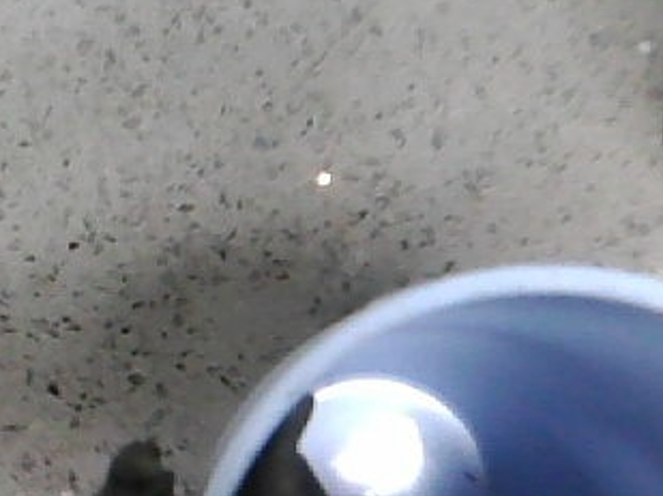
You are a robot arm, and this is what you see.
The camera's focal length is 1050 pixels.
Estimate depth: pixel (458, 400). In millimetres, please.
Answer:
The depth is 185 millimetres.
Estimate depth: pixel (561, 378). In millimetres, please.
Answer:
The depth is 156 millimetres.
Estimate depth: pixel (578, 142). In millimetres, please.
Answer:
The depth is 237 millimetres.
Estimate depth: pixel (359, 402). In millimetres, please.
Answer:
The depth is 191 millimetres.
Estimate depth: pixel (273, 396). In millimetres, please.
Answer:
The depth is 111 millimetres.
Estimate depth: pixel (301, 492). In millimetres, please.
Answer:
The depth is 106 millimetres.
